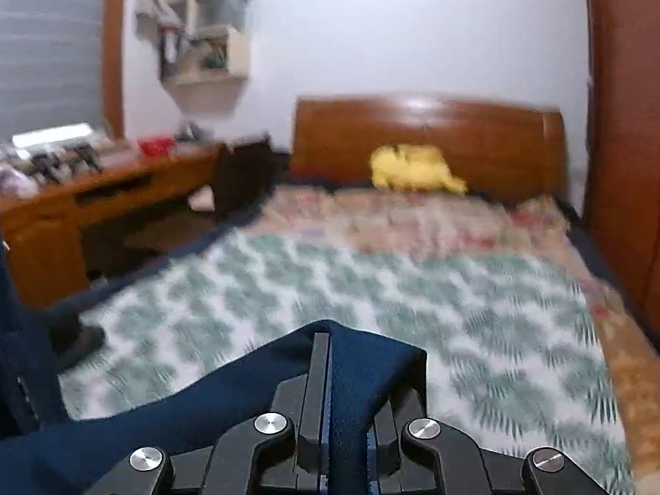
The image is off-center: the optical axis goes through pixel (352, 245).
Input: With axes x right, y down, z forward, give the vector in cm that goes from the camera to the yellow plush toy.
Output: (27.0, -34.7, 186.6)
